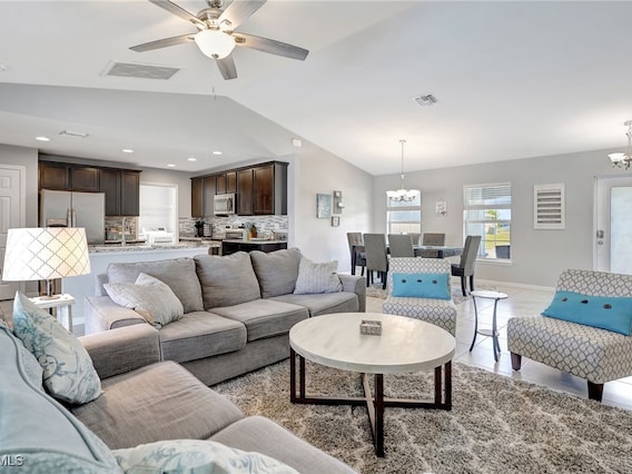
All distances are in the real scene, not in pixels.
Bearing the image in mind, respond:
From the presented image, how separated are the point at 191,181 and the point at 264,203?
8.36 ft

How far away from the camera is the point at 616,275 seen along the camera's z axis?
2711 mm

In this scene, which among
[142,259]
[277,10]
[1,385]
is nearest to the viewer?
[1,385]

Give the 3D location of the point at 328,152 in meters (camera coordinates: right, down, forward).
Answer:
(0.25, -1.73, 7.32)

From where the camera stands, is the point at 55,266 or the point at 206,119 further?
the point at 206,119

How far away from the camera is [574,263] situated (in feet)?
20.0

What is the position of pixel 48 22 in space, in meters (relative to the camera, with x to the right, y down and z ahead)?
(-1.90, -1.52, 2.45)

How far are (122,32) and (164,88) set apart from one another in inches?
72.0

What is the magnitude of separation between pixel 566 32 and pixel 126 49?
4.01 meters

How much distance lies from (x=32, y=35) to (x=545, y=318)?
177 inches

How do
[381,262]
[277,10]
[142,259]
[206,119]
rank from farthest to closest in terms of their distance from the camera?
[381,262]
[206,119]
[142,259]
[277,10]

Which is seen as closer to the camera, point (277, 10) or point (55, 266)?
point (55, 266)

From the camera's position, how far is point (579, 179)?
6.03 meters

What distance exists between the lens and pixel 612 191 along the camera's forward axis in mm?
5807

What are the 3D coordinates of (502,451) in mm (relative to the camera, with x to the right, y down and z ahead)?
(951, 1096, 1854)

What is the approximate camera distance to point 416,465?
1.72 metres

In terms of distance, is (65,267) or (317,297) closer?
(65,267)

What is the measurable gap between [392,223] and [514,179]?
268cm

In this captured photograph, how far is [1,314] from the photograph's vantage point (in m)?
4.31

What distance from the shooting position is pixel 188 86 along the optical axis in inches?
175

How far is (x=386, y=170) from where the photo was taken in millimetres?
8193

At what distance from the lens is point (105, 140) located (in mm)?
5007

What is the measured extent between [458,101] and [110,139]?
15.9 ft
